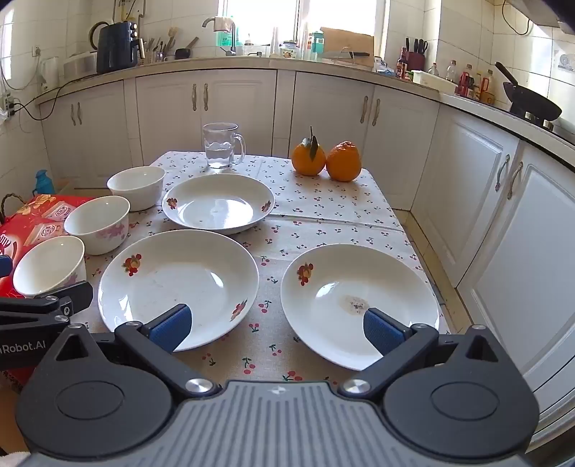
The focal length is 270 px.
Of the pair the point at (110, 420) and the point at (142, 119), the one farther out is the point at (142, 119).
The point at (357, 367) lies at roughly 20.9cm from the camera.
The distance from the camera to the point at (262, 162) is 63.3cm.
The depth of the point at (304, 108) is 114.7cm.
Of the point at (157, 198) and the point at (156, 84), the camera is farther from the point at (156, 84).
